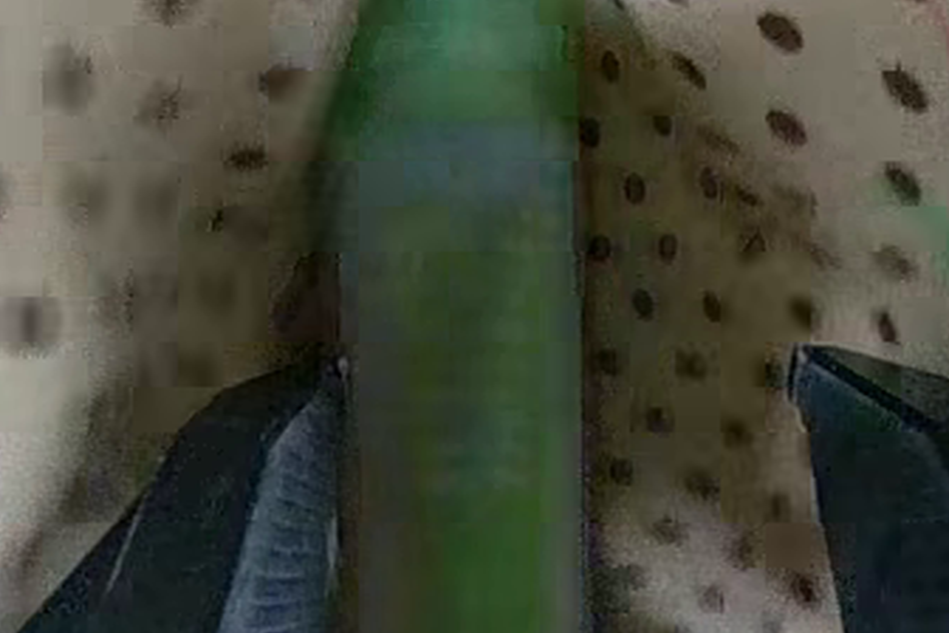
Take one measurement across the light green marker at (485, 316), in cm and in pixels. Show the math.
Physical size ≈ 2.3 cm
Opposite edges: (341, 318), (581, 316)
Size in the image = √((581 − 341)² + (318 − 316)²) = 240 px
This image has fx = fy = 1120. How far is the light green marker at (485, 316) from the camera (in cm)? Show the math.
Distance = focal length × physical size ÷ size in the image = 1120 × 2.3 ÷ 240 = 10.7 cm
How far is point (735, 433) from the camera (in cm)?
12.5
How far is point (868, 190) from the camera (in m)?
0.094
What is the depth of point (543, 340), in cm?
10.4
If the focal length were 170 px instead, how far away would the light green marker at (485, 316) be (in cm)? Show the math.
Distance = focal length × physical size ÷ size in the image = 170 × 2.3 ÷ 240 = 1.6 cm
